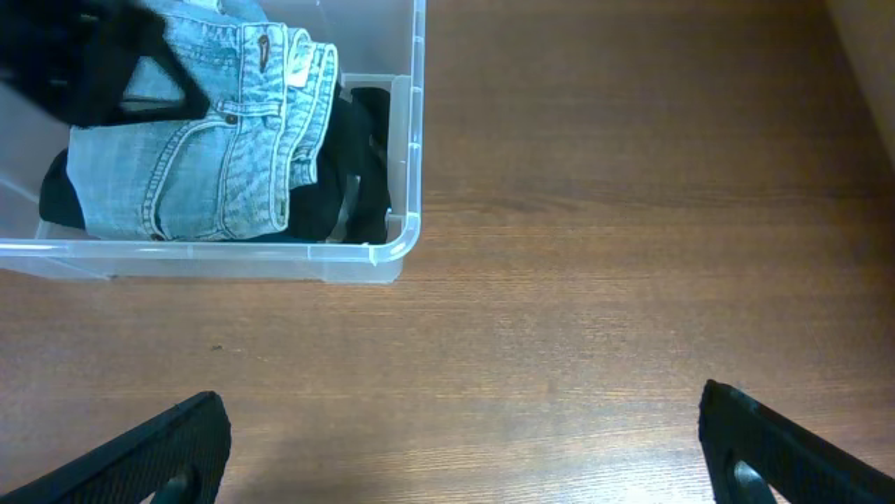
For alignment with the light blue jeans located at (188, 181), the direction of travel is left.
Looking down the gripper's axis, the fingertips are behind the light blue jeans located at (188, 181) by 264 millimetres.
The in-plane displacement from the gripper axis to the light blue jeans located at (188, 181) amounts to 198 millimetres to the left and 24 millimetres down.
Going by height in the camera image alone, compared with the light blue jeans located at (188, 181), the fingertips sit lower.
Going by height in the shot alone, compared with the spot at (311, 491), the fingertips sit higher.
